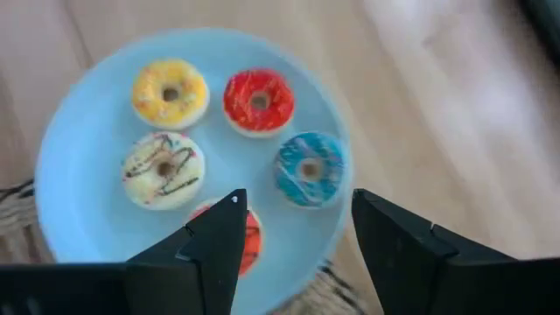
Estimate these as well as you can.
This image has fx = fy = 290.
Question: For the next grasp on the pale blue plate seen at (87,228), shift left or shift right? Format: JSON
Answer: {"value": "left"}

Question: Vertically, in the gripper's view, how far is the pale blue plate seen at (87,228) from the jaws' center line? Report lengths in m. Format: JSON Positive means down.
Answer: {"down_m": 0.041}

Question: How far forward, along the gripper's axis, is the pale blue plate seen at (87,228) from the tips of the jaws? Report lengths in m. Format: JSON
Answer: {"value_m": 0.042}

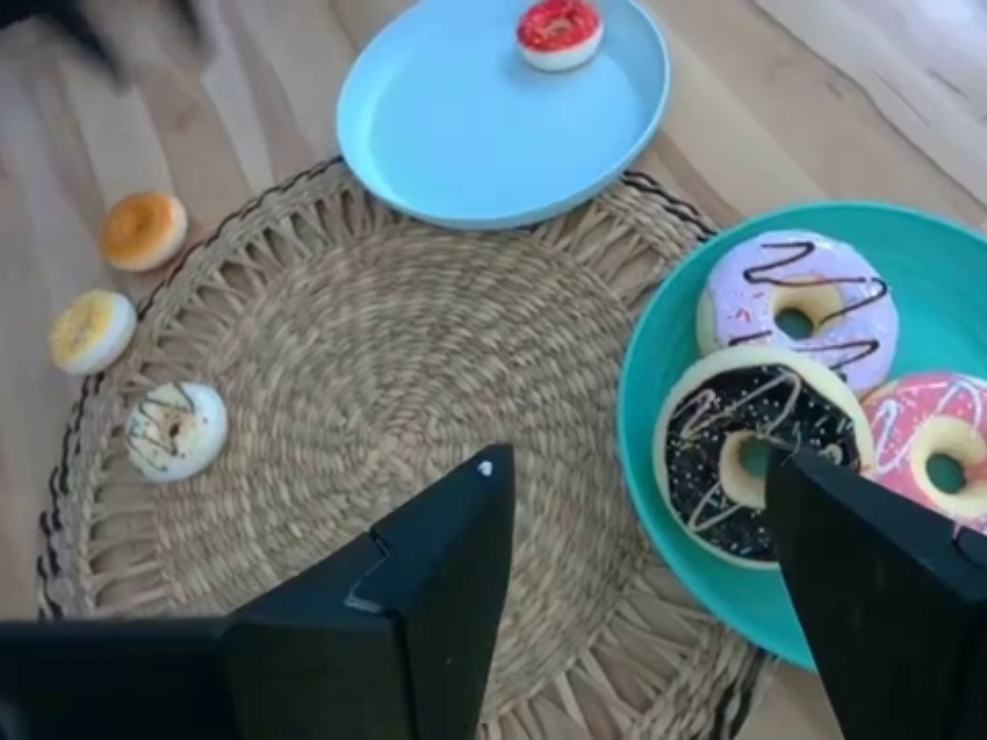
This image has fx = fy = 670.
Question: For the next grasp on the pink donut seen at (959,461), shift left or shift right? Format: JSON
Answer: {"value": "right"}

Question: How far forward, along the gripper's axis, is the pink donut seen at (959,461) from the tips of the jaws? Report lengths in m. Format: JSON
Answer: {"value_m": 0.137}

